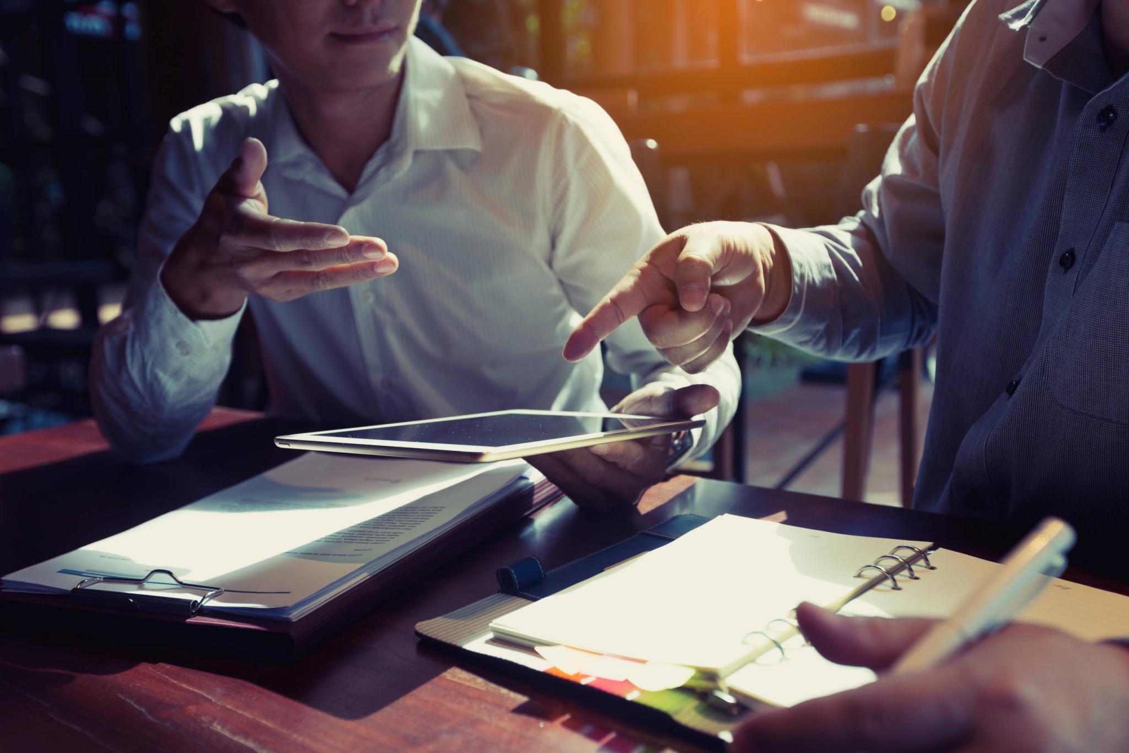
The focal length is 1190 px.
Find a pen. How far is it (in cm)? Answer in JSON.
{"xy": [996, 595], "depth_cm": 43.0}
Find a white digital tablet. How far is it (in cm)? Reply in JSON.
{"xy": [488, 435], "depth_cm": 73.2}
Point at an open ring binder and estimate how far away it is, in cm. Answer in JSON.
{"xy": [842, 601], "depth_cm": 62.7}
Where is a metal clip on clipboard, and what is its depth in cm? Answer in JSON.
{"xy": [141, 597], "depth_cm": 70.5}
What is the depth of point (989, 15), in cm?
96.9
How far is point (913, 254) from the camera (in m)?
1.04
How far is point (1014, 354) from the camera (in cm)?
89.5
